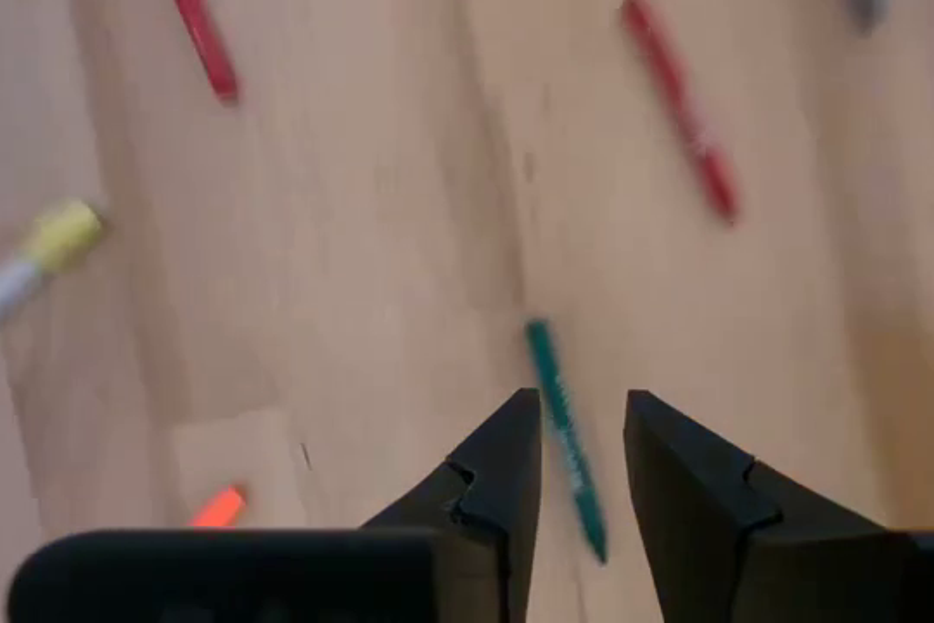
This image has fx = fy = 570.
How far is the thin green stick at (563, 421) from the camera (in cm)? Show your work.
Actual size: about 8.7 cm
Endpoints: (534, 319), (603, 562)
Size in the image = sqrt((603 - 534)^2 + (562 - 319)^2) = 253 px
Depth = focal length * actual size / size in the image = 570 * 8.7 / 253 = 19.6 cm
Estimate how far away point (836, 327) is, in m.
0.197
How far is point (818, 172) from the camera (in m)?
0.198
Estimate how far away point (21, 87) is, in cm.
19.4
